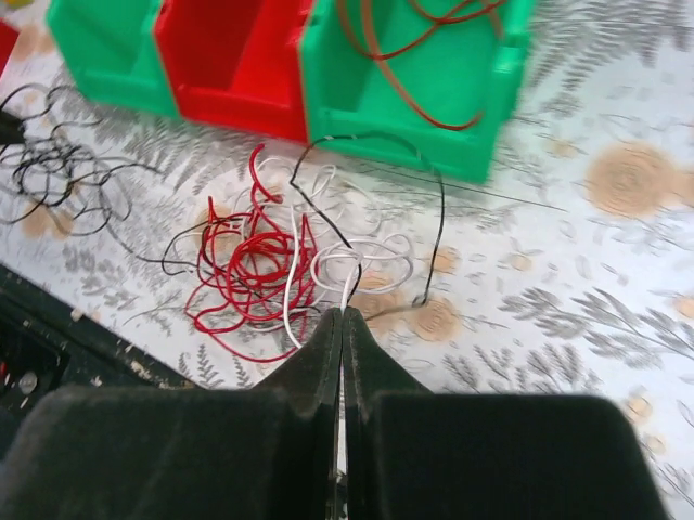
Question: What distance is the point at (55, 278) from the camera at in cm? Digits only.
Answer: 39.5

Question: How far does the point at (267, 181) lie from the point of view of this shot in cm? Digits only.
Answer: 33.3

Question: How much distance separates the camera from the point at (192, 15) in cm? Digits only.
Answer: 30.6

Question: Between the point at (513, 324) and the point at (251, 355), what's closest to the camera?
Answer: point at (513, 324)

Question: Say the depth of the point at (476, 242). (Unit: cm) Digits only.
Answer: 27.2

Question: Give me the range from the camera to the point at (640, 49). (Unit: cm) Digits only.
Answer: 25.9

